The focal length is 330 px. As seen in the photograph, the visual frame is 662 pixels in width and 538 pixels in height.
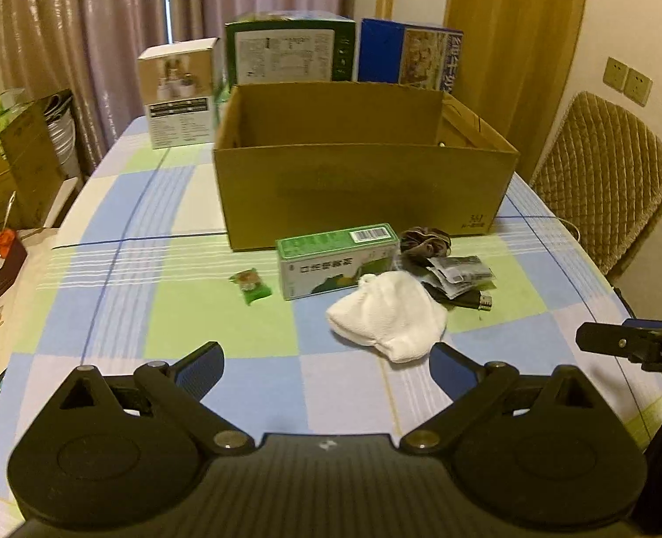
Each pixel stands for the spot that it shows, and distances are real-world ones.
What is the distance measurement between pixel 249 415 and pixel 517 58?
3.337 feet

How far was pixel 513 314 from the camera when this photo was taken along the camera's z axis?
324mm

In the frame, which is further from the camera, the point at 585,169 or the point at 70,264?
the point at 585,169

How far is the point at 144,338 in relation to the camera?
0.276m

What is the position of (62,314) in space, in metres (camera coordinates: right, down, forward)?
(-0.307, 0.053, 0.278)

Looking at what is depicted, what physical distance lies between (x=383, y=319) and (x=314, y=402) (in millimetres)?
90

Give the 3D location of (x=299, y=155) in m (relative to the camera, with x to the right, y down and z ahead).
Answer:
(-0.028, -0.104, 0.286)

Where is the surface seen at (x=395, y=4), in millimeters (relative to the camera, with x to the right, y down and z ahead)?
(209, -851, 783)

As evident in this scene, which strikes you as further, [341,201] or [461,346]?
[341,201]

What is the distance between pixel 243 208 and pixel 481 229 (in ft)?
0.991

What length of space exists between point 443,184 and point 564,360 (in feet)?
0.790

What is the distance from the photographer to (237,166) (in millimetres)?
284

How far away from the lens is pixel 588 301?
1.118ft

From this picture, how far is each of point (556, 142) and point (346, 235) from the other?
912mm

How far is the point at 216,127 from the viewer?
1.714 ft

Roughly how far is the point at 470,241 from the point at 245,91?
0.377 metres

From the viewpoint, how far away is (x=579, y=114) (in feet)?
2.211

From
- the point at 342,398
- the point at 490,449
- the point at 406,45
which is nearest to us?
the point at 490,449

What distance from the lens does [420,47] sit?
0.487m

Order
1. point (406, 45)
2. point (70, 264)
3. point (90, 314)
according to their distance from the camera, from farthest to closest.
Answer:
point (406, 45)
point (70, 264)
point (90, 314)

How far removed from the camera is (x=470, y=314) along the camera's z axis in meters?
0.323

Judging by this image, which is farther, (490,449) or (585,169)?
(585,169)

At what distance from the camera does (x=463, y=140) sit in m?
0.432
